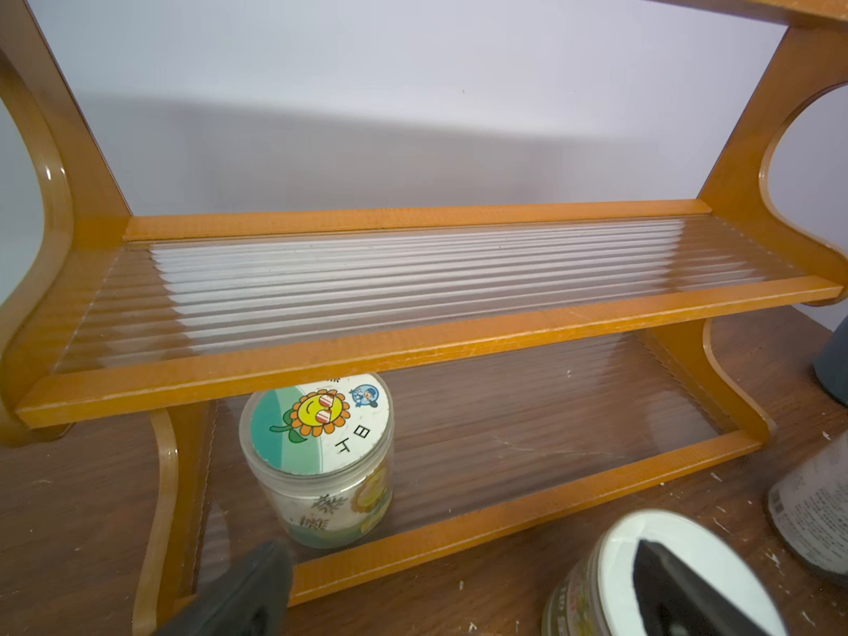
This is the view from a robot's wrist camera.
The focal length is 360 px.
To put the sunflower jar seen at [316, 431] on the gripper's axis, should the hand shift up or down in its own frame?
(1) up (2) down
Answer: 2
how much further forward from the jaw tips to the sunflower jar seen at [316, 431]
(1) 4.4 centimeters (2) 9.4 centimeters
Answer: 2
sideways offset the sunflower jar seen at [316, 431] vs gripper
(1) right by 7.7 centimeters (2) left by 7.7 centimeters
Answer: 2
